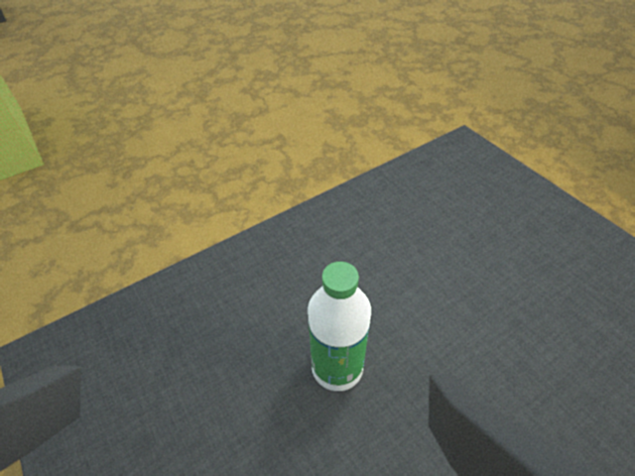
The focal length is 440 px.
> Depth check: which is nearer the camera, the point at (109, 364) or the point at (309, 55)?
The point at (109, 364) is nearer.
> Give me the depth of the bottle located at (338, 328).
Depth: 39 cm.
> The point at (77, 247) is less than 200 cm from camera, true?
Yes.
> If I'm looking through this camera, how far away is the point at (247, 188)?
About 170 cm from the camera.
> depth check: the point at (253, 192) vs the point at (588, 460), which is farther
The point at (253, 192) is further.
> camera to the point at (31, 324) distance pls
Somewhere near 134 cm.
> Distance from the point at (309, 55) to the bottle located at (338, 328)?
About 224 cm.
